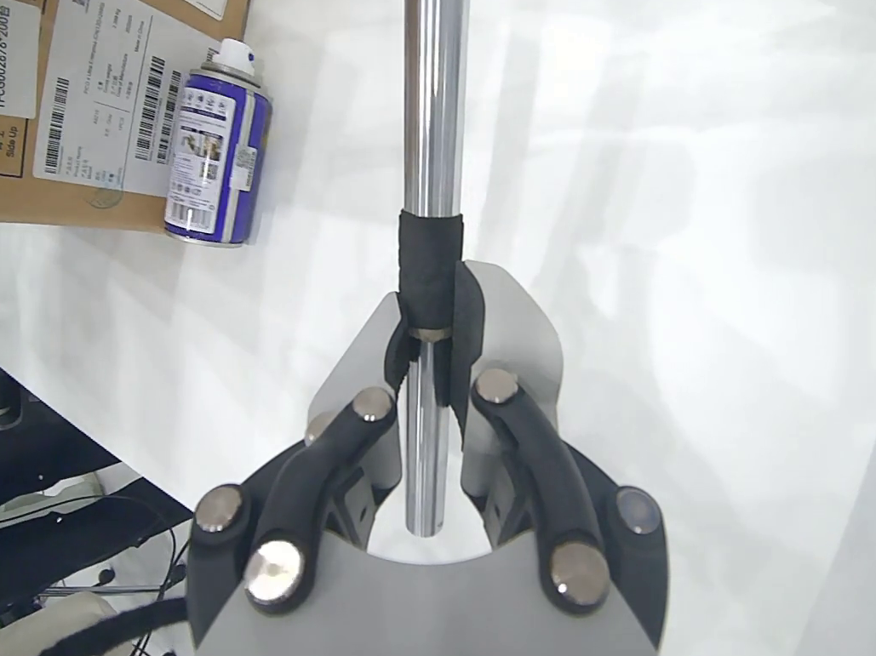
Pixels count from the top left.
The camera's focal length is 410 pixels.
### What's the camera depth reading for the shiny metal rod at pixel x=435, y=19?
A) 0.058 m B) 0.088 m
B)

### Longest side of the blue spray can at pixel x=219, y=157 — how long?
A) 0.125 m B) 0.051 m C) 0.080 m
A)

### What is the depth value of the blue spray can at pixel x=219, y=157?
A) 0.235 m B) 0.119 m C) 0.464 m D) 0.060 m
A)

